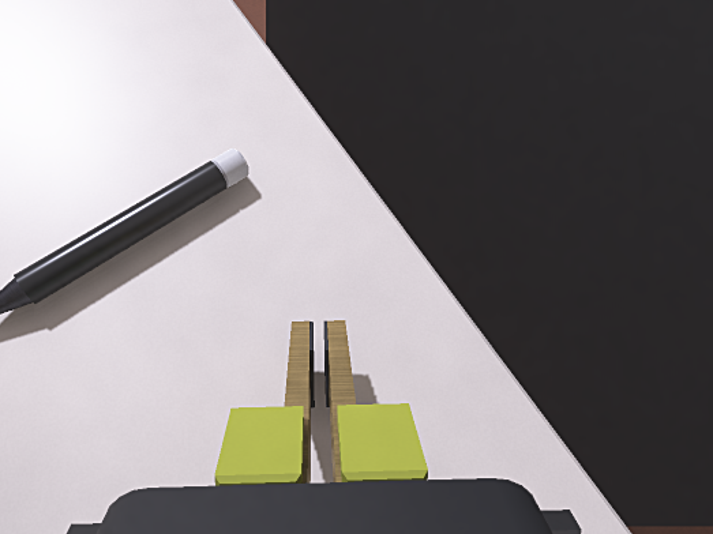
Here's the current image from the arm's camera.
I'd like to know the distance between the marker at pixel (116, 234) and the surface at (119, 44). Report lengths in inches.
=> 4 in
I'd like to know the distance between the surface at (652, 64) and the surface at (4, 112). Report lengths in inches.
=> 18 in
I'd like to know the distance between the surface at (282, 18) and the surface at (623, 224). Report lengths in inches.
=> 26 in
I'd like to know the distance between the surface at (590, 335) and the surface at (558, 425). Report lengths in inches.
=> 9 in
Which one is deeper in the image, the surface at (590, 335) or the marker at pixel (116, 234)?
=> the surface at (590, 335)
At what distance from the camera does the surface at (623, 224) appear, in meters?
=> 0.56 m
